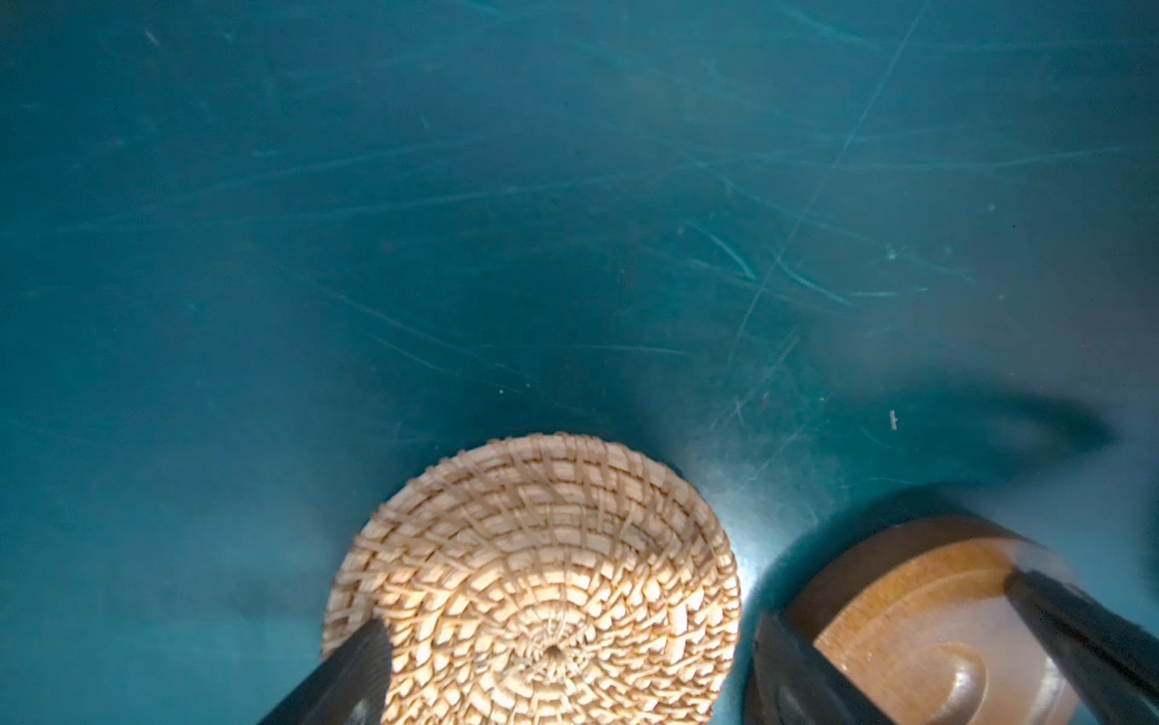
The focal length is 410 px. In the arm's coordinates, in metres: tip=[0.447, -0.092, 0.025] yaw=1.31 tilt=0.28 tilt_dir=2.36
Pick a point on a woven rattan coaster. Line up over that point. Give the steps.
Woven rattan coaster: at (545, 565)
Going straight down, the gripper lands at: (573, 597)
Offset right in the picture ≈ -0.006 m
Offset up in the picture ≈ 0.009 m
Picture right, in the arm's axes = (cos(yaw), sin(yaw)) = (cos(1.31), sin(1.31)) = (0.258, 0.966)
Picture up, in the arm's axes = (-sin(yaw), cos(yaw)) = (-0.966, 0.258)
Move = offset right × picture right + offset up × picture up = -0.006 × (0.258, 0.966) + 0.009 × (-0.966, 0.258) = (-0.010, -0.003) m
Target = tip + move = (0.447, -0.092) + (-0.010, -0.003) = (0.437, -0.095) m
Distance to move = √((-0.010)² + (-0.003)²) = 0.010 m
Lined up to begin with (within 0.02 m)? 0.010 < 0.02, so yes
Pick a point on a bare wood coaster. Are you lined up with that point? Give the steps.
Bare wood coaster: at (903, 612)
Going straight down, the gripper lands at: (573, 597)
Offset right in the picture ≈ 0.090 m
Offset up in the picture ≈ -0.013 m
Picture right, in the arm's axes = (cos(yaw), sin(yaw)) = (cos(1.31), sin(1.31)) = (0.258, 0.966)
Picture up, in the arm's axes = (-sin(yaw), cos(yaw)) = (-0.966, 0.258)
Move = offset right × picture right + offset up × picture up = 0.090 × (0.258, 0.966) + (-0.013) × (-0.966, 0.258) = (0.036, 0.084) m
Target = tip + move = (0.447, -0.092) + (0.036, 0.084) = (0.483, -0.008) m
Distance to move = √(0.036² + 0.084²) = 0.091 m
Lined up (within 0.02 m)? 0.091 ≥ 0.02, so no
